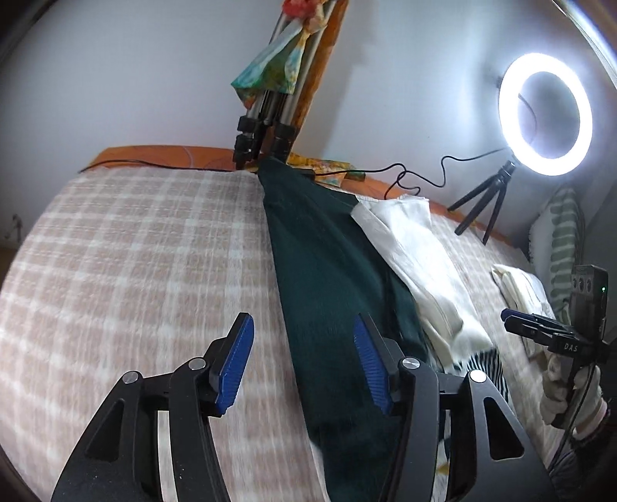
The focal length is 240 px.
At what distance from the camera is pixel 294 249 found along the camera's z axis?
202 millimetres

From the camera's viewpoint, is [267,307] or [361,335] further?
[267,307]

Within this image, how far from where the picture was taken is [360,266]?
207 millimetres

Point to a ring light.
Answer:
[545, 116]

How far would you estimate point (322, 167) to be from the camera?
0.345 meters

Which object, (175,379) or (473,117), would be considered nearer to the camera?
(175,379)

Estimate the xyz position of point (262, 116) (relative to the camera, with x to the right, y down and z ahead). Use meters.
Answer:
(-0.054, -0.174, 0.255)

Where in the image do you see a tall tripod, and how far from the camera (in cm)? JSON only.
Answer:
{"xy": [266, 127], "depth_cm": 27.1}

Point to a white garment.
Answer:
(420,262)

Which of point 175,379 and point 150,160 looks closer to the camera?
point 175,379

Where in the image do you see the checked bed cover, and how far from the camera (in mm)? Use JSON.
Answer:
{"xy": [135, 262], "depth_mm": 152}

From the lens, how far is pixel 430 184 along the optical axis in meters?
0.412

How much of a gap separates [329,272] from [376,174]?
10.95 inches

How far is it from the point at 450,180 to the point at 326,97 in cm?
30.0

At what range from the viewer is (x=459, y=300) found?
234mm

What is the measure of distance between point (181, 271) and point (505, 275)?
47.2 cm

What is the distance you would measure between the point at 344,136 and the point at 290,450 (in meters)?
0.395

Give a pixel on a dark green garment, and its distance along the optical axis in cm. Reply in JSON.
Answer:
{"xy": [331, 278], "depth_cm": 19.5}

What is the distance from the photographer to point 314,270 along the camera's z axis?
7.64 inches

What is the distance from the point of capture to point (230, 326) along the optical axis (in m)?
0.147

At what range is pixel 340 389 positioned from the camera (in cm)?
13.5

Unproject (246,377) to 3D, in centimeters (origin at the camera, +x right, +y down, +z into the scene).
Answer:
(-3.6, 7.5, 12.8)
